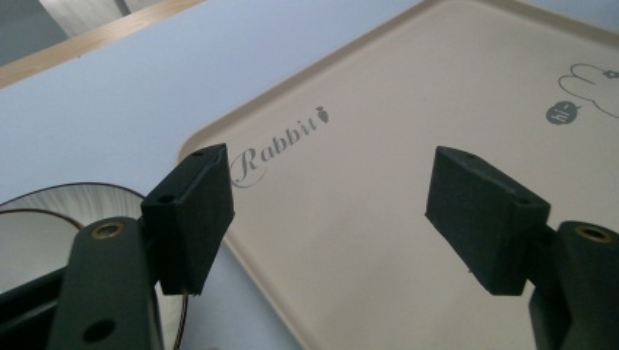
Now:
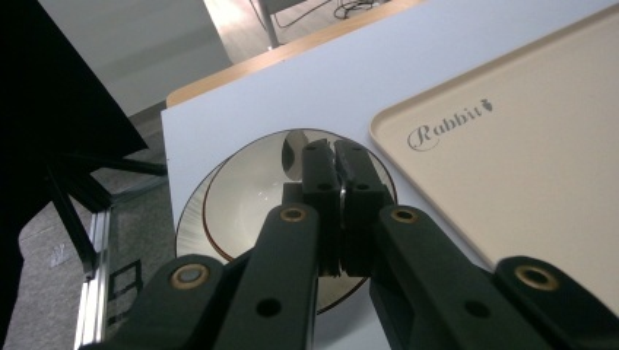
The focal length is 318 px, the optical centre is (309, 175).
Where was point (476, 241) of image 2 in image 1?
[304, 320]
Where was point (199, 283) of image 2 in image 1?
on the gripper
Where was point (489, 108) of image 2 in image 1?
[325, 118]
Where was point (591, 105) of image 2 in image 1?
[426, 109]
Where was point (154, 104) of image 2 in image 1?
out of view
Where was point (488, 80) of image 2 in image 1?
[325, 81]
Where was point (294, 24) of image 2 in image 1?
out of view
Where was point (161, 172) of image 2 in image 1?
out of view
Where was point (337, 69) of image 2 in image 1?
[150, 69]
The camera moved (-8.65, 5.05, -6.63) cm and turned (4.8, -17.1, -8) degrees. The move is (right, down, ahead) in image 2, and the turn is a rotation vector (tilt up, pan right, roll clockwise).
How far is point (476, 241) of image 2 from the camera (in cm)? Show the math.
Same point in image 1: (304, 320)
Lens distortion: small
Without the rotation = (304, 320) rotated by (-4.8, 17.1, 8) degrees = (379, 364)
Disparity in y = 364 - 241 = 123 px
Pixels from centre = 364 - 175 = 189 px
Depth = (focal length × move down - pixels from centre × move ahead) / disparity = (318 × 5.05 - 189 × (-6.63)) / 123 = (1605.9 - (-1253.07)) / 123 = 2858.97 / 123 = 23.2 cm
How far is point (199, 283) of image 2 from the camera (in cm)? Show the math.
Same point in image 1: it moves with the camera, so can't triangulate
Depth by eye ≈ 5.9 cm
